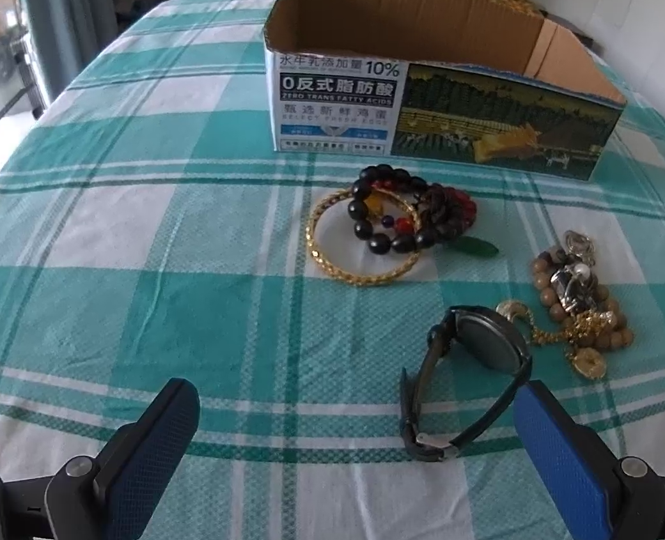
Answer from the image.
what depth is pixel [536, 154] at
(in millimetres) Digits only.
274
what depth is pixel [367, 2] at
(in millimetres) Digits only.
345
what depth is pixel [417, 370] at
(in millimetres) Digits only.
183
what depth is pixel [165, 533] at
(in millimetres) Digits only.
128
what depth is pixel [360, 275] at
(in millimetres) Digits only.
217
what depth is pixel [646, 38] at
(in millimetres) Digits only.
1525
